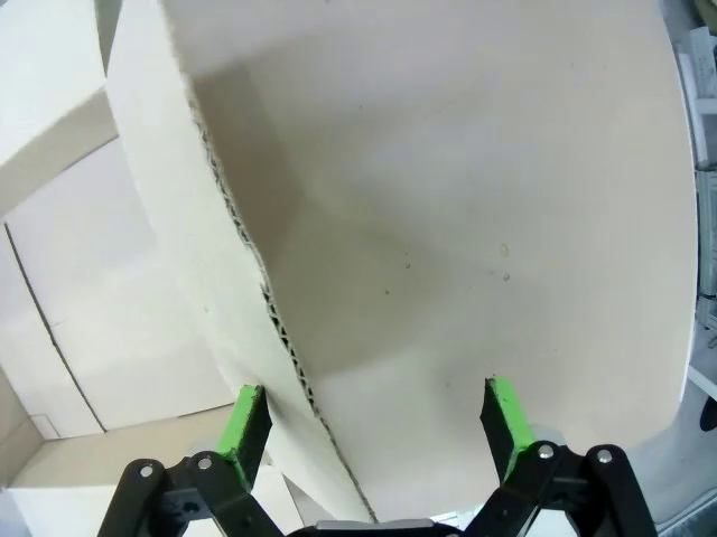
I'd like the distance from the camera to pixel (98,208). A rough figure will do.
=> 28 centimeters.
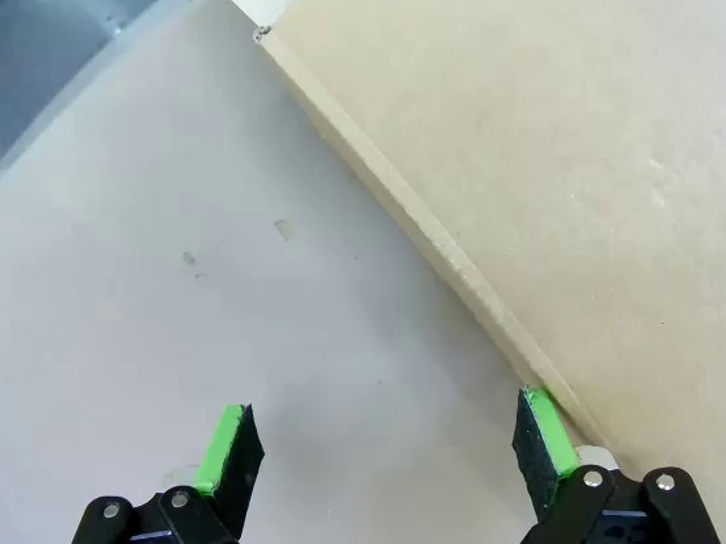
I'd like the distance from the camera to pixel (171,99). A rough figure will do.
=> 28 centimeters.
